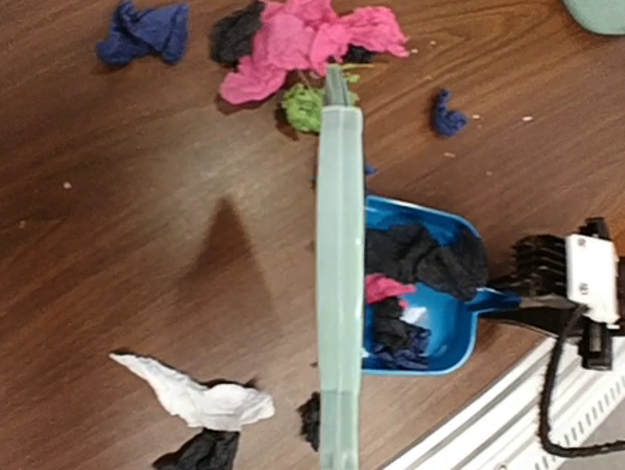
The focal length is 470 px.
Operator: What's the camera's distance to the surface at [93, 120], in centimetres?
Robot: Roughly 28.9 centimetres from the viewpoint.
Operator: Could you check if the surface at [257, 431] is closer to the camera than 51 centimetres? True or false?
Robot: True
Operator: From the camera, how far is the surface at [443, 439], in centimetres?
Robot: I'd say 34.6 centimetres.
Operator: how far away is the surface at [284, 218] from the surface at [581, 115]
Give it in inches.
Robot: It's about 13.0 inches.
